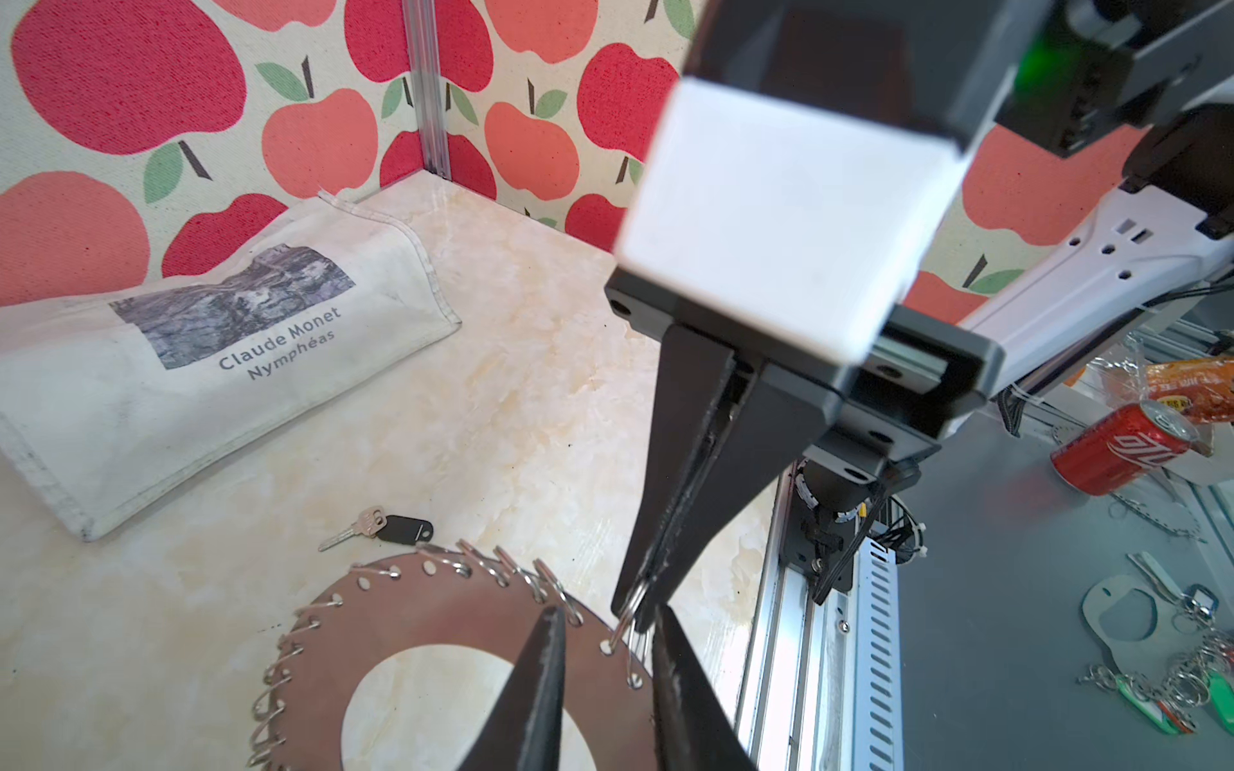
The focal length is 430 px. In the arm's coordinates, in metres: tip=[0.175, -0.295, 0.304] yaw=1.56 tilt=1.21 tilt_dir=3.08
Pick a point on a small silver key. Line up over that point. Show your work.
Small silver key: at (370, 520)
Where the gripper would land: (586, 664)
Error right in the picture ≈ -0.170 m
Error up in the picture ≈ 0.149 m
Picture right, in the arm's axes = (cos(yaw), sin(yaw)) = (cos(1.56), sin(1.56)) = (0.011, 1.000)
Picture up, in the arm's axes = (-sin(yaw), cos(yaw)) = (-1.000, 0.011)
Move = error right × picture right + error up × picture up = -0.170 × (0.011, 1.000) + 0.149 × (-1.000, 0.011) = (-0.151, -0.168) m
Target = tip + move = (0.175, -0.295) + (-0.151, -0.168) = (0.024, -0.463) m
Distance to move = √((-0.151)² + (-0.168)²) = 0.226 m
Lined up already (within 0.02 m)? 0.226 ≥ 0.02, so no
